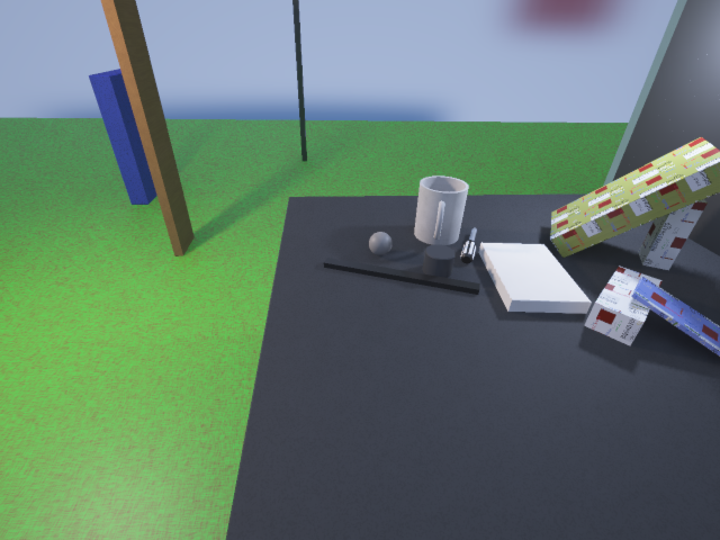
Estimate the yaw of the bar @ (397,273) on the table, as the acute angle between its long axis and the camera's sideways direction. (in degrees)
16
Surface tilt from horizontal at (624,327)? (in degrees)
90
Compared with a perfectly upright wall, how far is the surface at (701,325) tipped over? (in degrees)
73
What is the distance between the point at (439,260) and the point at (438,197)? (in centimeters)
12
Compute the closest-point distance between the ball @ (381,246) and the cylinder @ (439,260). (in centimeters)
6
